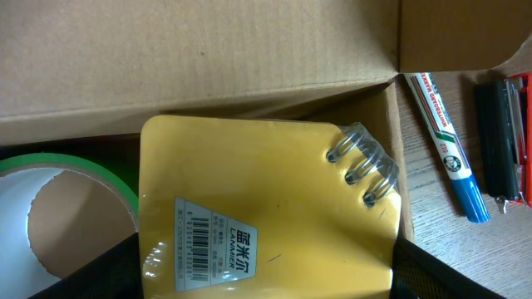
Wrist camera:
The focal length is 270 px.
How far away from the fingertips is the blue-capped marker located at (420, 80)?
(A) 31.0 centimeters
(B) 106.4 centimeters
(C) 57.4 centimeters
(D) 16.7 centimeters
(D) 16.7 centimeters
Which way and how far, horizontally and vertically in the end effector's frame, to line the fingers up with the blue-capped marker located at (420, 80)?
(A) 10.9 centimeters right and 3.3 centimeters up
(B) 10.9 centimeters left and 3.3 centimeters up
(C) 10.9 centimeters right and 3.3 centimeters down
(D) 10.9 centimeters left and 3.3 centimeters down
(A) 10.9 centimeters right and 3.3 centimeters up
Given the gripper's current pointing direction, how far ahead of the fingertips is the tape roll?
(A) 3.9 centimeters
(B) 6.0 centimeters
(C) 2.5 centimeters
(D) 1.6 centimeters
(B) 6.0 centimeters
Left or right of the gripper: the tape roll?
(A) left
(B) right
(A) left
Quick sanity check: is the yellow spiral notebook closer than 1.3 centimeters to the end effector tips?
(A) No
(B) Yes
(A) No
